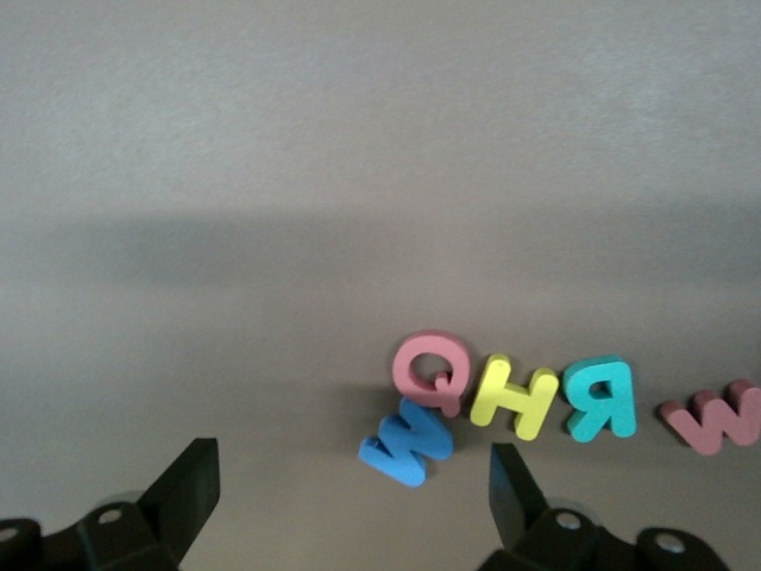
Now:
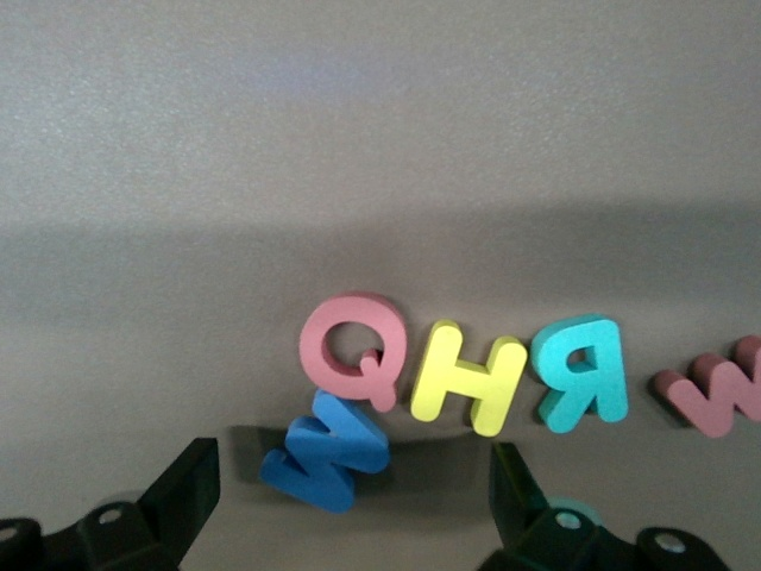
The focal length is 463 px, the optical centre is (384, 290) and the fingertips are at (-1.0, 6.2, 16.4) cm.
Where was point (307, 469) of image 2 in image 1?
[392, 453]
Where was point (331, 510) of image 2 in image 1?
[408, 483]
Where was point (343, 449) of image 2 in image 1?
[419, 441]
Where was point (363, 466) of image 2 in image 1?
[433, 454]
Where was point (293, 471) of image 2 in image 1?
[382, 453]
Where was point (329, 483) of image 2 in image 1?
[408, 464]
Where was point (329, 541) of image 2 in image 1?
[405, 505]
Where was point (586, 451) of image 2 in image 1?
[602, 457]
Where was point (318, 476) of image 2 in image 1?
[400, 458]
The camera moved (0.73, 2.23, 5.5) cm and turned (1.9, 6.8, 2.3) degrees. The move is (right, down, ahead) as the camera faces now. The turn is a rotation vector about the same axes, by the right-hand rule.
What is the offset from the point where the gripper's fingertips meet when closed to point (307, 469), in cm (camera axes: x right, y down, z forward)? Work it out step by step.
In image 1: (392, 453)
Lens distortion: small
Corrected for the turn = (392, 453) rotated by (-1.9, -6.8, -2.3) degrees = (344, 472)
Disparity in x = 344 − 307 = 37 px
Pixels from centre = 344 − 384 = -40 px
Depth = (focal length × move right − pixels from centre × move ahead) / disparity = (463 × 0.73 − (-40) × 5.5) / 37 = (337.99 − (-220)) / 37 = 557.99 / 37 = 15.1 cm
Right of the camera = (x − centre x) × depth / focal length = (307 − 384) × 15.1 / 463 = -2.5 cm
Down from the camera = (y − centre y) × depth / focal length = (469 − 290) × 15.1 / 463 = 5.8 cm
From the fingertips = (right, down, depth) − fingertips = (-2.5, 5.8, 15.1) − (-1.0, 6.2, 16.4) = (-1.5, -0.4, -1.3) cm
Is that point where the fingertips would close? yes
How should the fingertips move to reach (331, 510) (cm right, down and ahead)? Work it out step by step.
In image 1: (408, 483)
Lens distortion: small
Corrected for the turn = (408, 483) rotated by (-1.9, -6.8, -2.3) degrees = (361, 501)
Disparity in x = 361 − 331 = 30 px
Pixels from centre = 361 − 384 = -23 px
Depth = (focal length × move right − pixels from centre × move ahead) / disparity = (463 × 0.73 − (-23) × 5.5) / 30 = (337.99 − (-126.5)) / 30 = 464.49 / 30 = 15.5 cm
Right of the camera = (x − centre x) × depth / focal length = (331 − 384) × 15.5 / 463 = -1.8 cm
Down from the camera = (y − centre y) × depth / focal length = (510 − 290) × 15.5 / 463 = 7.4 cm
From the fingertips = (right, down, depth) − fingertips = (-1.8, 7.4, 15.5) − (-1.0, 6.2, 16.4) = (-0.8, 1.2, -0.9) cm
Is that point where the fingertips would close? maybe
